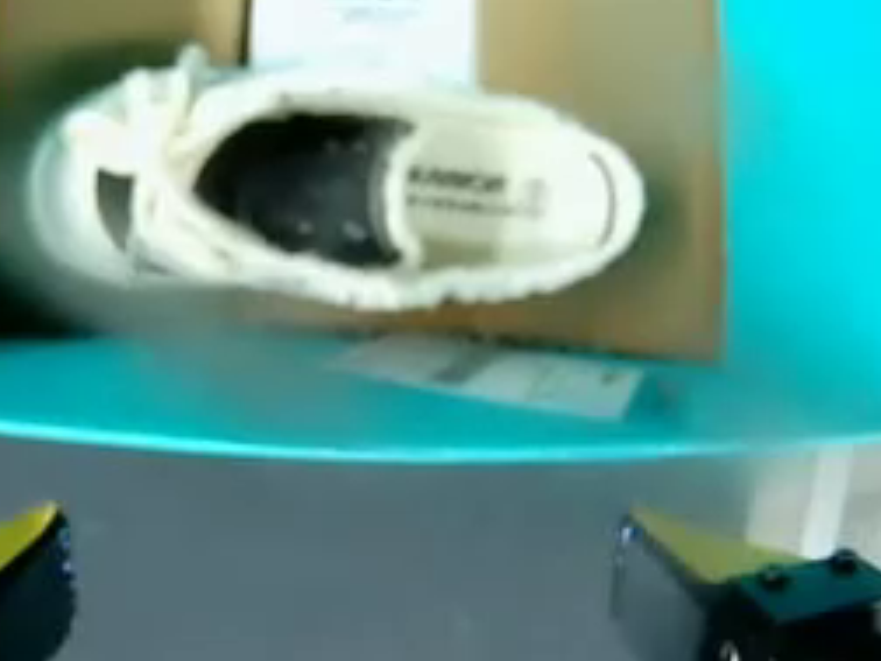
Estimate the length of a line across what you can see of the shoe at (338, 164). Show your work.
Physical size ≈ 8.8 cm
Edge pixels: (323, 302), (348, 76)
Size in the image = √((348 - 323)² + (302 - 76)²) = 227 px
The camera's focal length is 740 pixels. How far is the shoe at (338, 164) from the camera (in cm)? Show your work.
Depth = focal length × physical size / size in the image = 740 × 8.8 / 227 = 28.7 cm
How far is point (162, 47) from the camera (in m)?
0.35
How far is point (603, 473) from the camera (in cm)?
35.3
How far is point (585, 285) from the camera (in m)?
0.34
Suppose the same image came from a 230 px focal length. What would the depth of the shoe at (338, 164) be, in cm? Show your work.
Depth = focal length × physical size / size in the image = 230 × 8.8 / 227 = 8.9 cm
